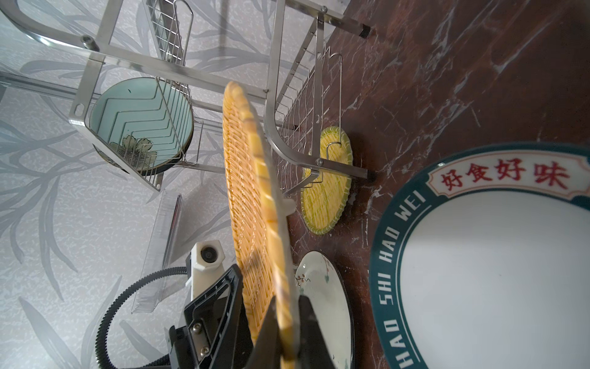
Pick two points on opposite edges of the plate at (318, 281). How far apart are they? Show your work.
True size ≈ 16.2 cm
Edge pixels: (305, 254), (352, 353)
Size in the image = √((352 − 305)² + (353 − 254)²) = 110 px
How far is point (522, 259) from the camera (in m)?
0.128
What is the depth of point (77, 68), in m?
0.663
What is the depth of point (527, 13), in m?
0.149
